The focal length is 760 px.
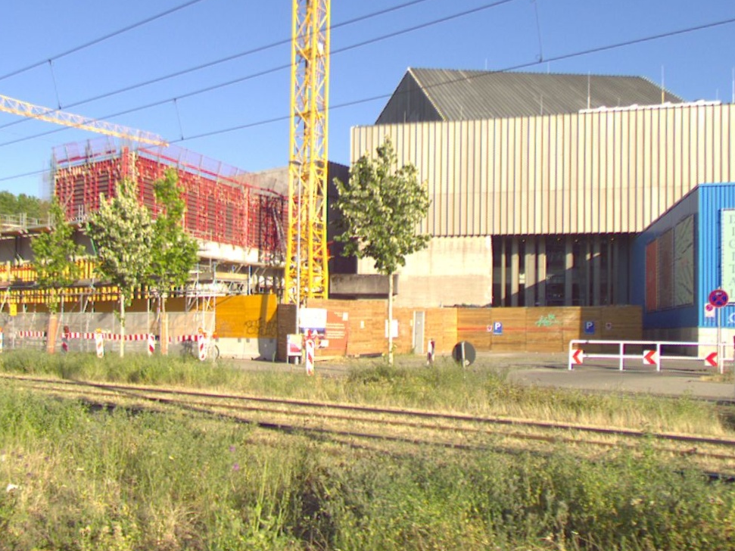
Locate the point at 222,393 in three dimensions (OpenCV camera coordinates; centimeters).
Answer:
(-337, 268, 1719)

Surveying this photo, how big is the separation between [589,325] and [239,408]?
3169cm

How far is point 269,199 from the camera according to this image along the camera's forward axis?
6007 centimetres

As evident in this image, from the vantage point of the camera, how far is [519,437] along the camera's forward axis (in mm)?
10847

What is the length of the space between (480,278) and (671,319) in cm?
1713

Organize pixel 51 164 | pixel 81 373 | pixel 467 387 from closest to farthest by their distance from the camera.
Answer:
1. pixel 467 387
2. pixel 81 373
3. pixel 51 164

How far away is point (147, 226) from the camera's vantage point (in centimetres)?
2394

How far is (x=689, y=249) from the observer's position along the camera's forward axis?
129 feet

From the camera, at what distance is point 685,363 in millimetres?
36090

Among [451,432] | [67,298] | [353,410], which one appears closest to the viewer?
[451,432]

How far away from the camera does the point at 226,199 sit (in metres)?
55.3

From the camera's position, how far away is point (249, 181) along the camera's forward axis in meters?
70.4

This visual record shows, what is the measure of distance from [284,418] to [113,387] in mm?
7975

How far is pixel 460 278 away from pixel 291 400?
44.2 m

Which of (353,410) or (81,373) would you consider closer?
(353,410)

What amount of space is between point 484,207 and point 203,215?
70.5 ft

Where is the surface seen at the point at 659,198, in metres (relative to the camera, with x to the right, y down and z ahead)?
(20.72, -5.27, 57.03)

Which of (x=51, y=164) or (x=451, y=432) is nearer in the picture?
(x=451, y=432)

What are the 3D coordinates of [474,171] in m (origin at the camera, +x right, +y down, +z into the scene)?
(8.10, -7.73, 59.60)

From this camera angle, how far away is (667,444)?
1086 cm

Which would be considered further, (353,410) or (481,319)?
(481,319)

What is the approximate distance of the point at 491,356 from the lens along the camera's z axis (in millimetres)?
42966

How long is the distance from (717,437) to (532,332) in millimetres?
32354
